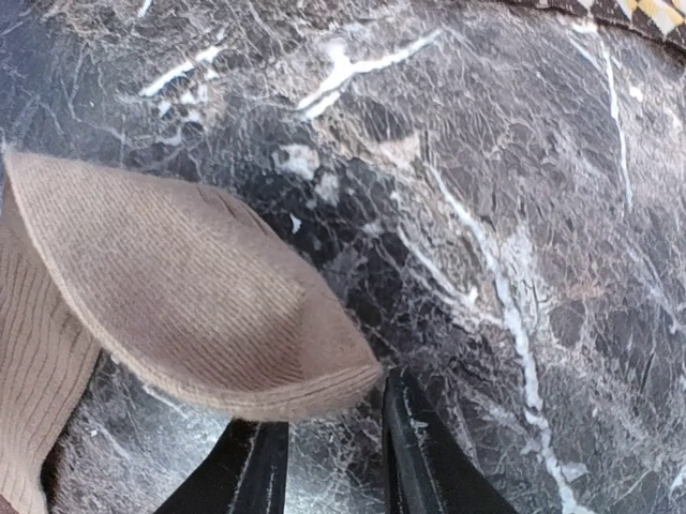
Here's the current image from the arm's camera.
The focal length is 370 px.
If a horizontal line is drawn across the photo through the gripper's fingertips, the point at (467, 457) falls below it.
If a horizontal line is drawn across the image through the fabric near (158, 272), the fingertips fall below it.
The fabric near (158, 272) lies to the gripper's left.
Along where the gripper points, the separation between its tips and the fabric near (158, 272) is 1.2 cm.
